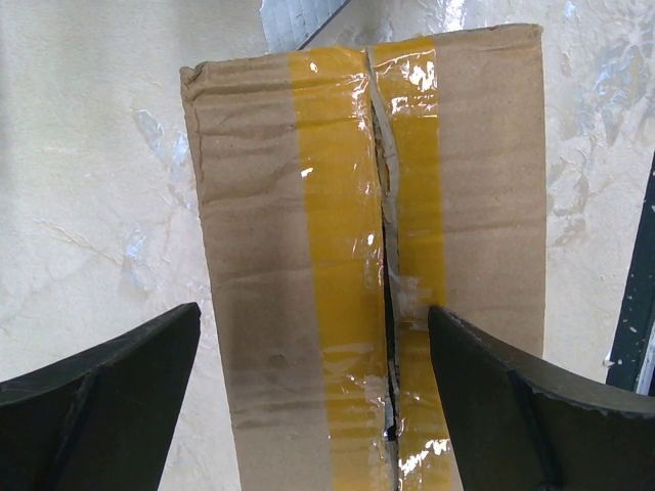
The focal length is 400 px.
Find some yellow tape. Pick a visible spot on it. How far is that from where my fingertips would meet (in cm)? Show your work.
Where the fingertips would meet: pixel (312, 314), depth ≈ 14.8 cm
Yellow tape: pixel (329, 77), depth ≈ 11.6 cm
Forward = object depth − fingertip depth = 11.6 − 14.8 = -3.2 cm
Right of the fingertips ≈ 0.7 cm
Down from the fingertips ≈ -7.4 cm
Total distance = √(forward² + right² + down²) = √((-3.2)² + 0.7² + (-7.4)²) = 8.1 cm
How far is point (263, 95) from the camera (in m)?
0.119
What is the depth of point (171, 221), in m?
0.265
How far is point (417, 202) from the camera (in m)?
0.129
